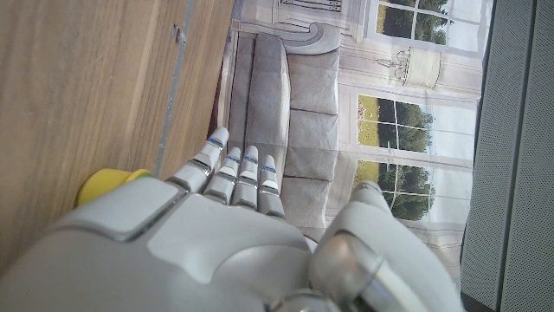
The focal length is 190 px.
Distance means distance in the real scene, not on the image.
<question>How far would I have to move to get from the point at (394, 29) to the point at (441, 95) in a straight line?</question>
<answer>24.7 cm</answer>
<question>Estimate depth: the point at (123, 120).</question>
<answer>19.2 cm</answer>
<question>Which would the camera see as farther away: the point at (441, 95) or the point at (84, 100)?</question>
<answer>the point at (441, 95)</answer>
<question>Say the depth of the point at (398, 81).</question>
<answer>60.8 cm</answer>
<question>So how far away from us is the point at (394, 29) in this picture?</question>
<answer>59.6 cm</answer>
